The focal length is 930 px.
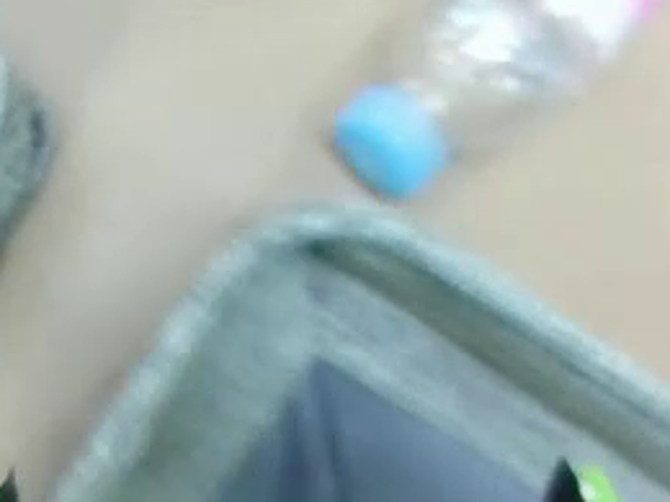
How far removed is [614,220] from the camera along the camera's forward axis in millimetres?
320

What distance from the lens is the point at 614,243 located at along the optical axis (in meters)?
0.319

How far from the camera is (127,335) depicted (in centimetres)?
28.0

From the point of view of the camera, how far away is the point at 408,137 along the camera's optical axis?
0.265 meters

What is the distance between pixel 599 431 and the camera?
0.278 m

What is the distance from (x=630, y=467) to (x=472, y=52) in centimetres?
14.2

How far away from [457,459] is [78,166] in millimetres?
149

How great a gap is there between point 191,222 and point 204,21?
64 millimetres

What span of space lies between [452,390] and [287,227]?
0.110 m

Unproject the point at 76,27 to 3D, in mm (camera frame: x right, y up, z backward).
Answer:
(-80, 71, -283)

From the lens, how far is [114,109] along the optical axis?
0.284 metres

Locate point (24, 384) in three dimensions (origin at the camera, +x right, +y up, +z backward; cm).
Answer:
(-9.3, -4.1, -27.1)

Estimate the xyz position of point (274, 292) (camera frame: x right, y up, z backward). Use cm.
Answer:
(-1.7, -1.2, -27.3)

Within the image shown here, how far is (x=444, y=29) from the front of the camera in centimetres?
27.4

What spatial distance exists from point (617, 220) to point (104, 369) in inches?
7.04

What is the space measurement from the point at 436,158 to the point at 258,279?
2.42 inches

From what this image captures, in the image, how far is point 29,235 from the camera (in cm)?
27.5

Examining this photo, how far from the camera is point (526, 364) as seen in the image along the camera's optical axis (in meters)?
0.250
